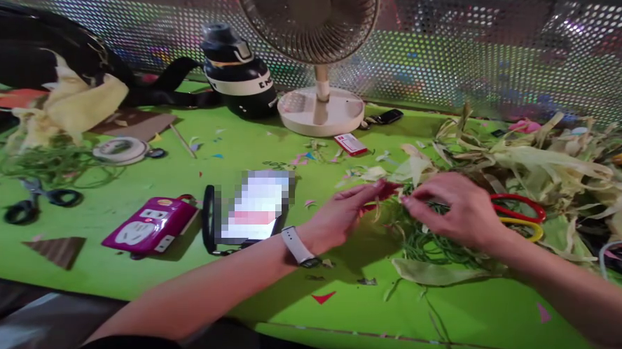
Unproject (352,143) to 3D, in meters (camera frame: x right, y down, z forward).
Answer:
(0.085, -0.085, 0.451)

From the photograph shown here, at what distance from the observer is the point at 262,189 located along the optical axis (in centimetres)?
38.2

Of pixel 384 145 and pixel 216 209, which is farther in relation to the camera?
pixel 384 145

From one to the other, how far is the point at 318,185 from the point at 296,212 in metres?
0.08

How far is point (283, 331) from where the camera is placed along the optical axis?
0.24 m

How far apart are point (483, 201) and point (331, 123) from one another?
0.36 m

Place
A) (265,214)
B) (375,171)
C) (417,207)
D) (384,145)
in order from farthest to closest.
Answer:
(384,145) → (265,214) → (375,171) → (417,207)

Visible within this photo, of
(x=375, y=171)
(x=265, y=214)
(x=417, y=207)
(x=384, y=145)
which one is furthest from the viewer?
(x=384, y=145)

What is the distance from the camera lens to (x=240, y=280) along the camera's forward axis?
0.812ft

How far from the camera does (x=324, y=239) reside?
0.25 m

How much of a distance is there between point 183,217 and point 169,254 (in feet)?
0.22

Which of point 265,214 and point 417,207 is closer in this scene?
point 417,207

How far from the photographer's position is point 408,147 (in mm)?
417

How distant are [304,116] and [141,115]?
348 millimetres

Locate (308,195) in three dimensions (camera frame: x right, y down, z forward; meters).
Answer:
(-0.003, 0.049, 0.382)

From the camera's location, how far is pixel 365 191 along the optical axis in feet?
0.87

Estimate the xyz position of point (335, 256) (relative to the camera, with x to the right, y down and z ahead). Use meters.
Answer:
(0.034, 0.154, 0.296)

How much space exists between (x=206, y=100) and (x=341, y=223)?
0.52 m

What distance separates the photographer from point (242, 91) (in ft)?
1.57

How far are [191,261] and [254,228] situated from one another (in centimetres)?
9.4

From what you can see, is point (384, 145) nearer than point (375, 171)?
No

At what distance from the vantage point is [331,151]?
17.77 inches

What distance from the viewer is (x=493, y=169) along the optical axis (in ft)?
1.18
